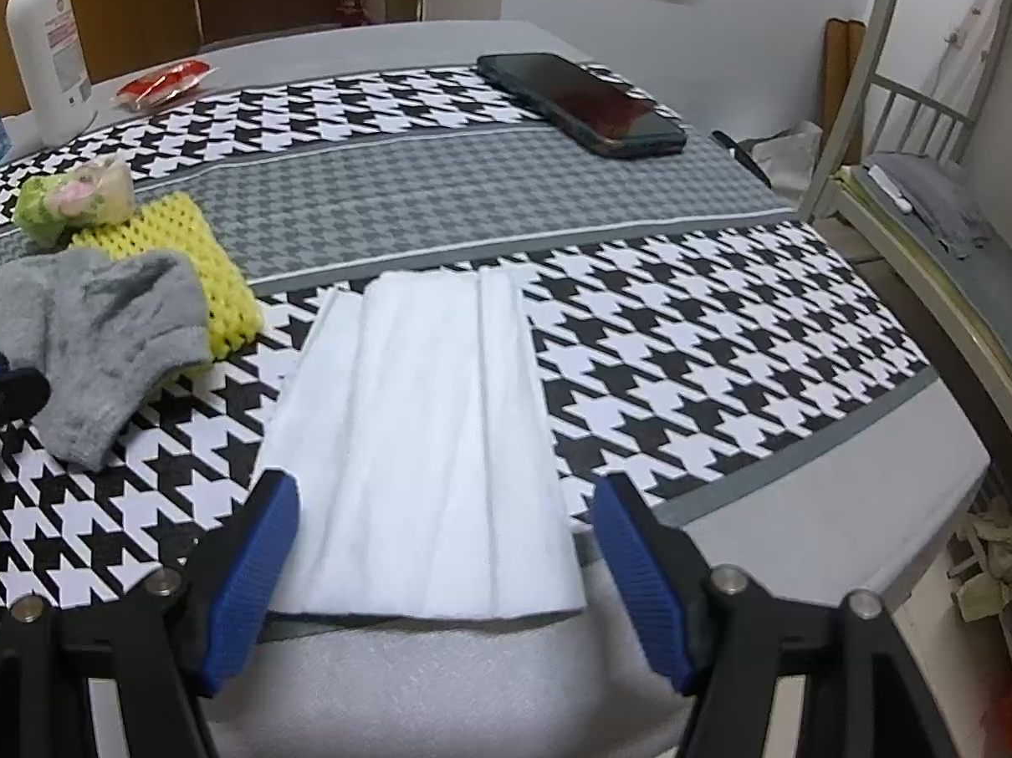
Question: In this photo, which edge of the yellow sponge faces toward the dark phone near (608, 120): left or right?
Answer: right

Question: Which sits closer to the frame's left border: the yellow sponge or the dark phone?
Answer: the yellow sponge

